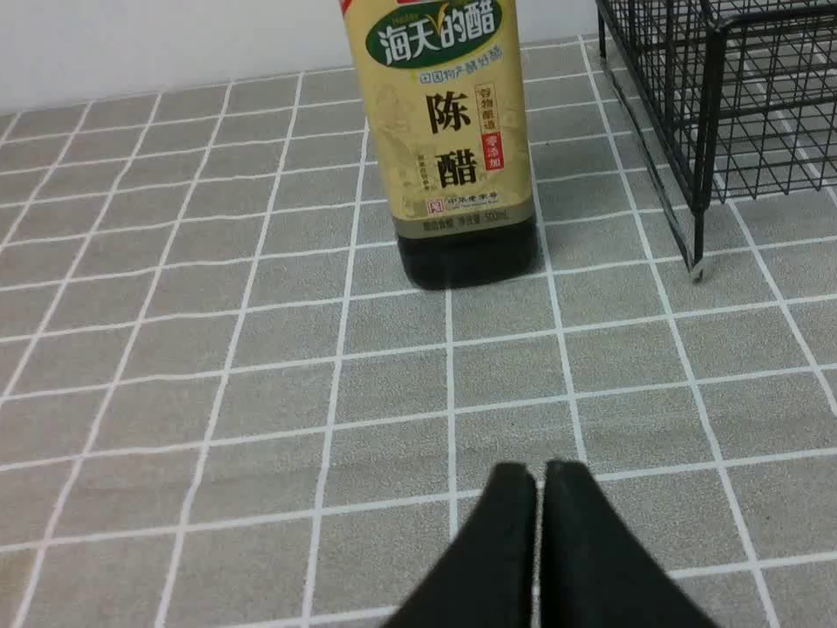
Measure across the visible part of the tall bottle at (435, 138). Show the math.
True size: about 6.3 cm
Edge pixels: (373, 145), (525, 130)
Apparent size = sqrt((525 - 373)^2 + (145 - 130)^2) = 153 px
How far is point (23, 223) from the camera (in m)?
0.43
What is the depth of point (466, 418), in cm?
30.8
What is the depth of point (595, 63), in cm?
52.7
